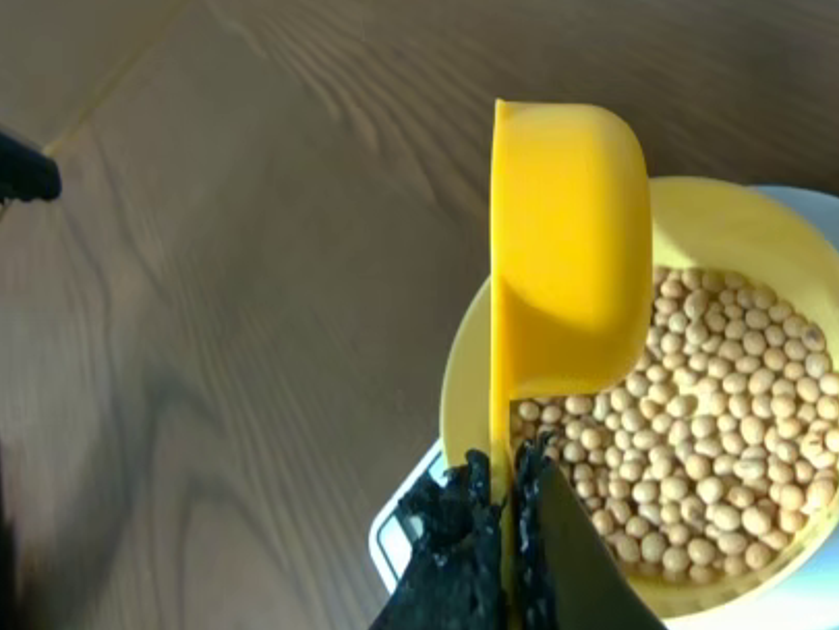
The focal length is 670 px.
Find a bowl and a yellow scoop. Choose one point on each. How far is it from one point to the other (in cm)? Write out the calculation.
Bowl: pixel (726, 228), depth ≈ 19.6 cm
Yellow scoop: pixel (568, 195), depth ≈ 12.0 cm
Gap in the image plane ≈ 5.5 cm
Depth gap = 19.6 - 12.0 = 7.6 cm
Distance = √(gap in the image plane² + depth gap²) = √(5.5² + 7.6²) = 9.4 cm
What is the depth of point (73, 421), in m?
0.490
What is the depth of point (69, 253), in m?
0.633
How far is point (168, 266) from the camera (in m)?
0.514
